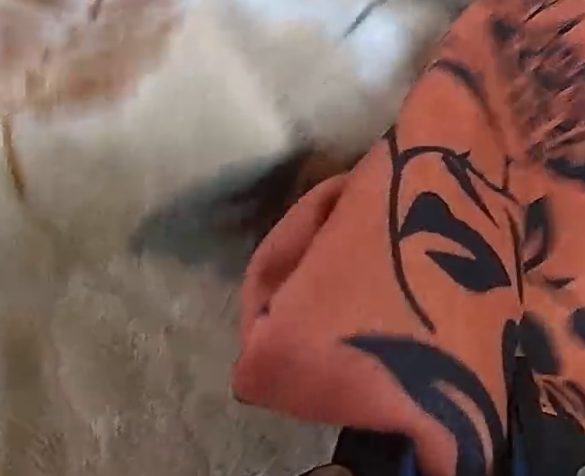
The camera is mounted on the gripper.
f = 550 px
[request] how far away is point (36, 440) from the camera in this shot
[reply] 126mm
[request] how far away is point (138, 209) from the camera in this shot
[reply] 168mm
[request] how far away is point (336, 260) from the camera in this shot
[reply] 106mm
